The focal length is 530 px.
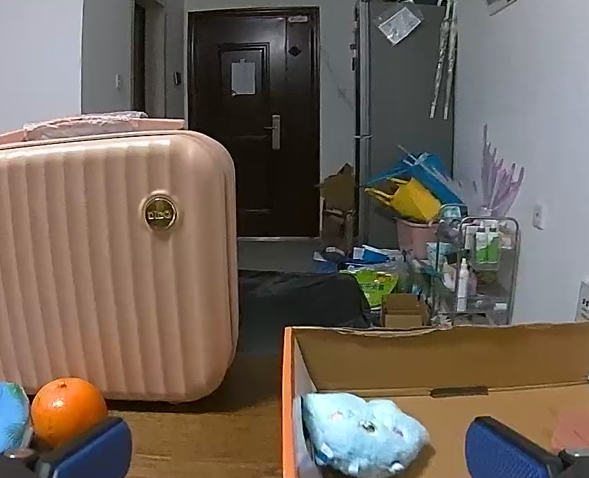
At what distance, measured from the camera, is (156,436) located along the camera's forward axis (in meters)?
0.40

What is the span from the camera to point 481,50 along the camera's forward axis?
236.5 centimetres

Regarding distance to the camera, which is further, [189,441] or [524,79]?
[524,79]

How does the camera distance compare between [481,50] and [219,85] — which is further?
[219,85]

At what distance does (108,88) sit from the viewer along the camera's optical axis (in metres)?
2.88

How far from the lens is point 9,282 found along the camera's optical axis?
409 millimetres

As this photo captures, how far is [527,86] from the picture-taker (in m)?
1.86

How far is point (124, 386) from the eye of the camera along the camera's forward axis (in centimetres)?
42.9

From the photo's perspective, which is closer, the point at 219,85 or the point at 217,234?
the point at 217,234

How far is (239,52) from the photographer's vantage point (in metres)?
4.58

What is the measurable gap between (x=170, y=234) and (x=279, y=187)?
4450mm

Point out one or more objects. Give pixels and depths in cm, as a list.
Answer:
- pink ribbed case (78, 267): 40.8 cm
- light blue plush toy (363, 435): 33.4 cm

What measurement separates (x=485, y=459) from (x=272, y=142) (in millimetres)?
4725

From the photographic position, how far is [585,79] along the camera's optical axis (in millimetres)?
1387

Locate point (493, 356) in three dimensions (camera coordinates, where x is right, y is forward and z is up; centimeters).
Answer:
(18.8, 46.2, -10.8)

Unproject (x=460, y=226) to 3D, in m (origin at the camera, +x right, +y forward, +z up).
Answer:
(0.641, 1.975, 0.057)

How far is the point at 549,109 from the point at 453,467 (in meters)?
1.66

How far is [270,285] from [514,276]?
3.892ft
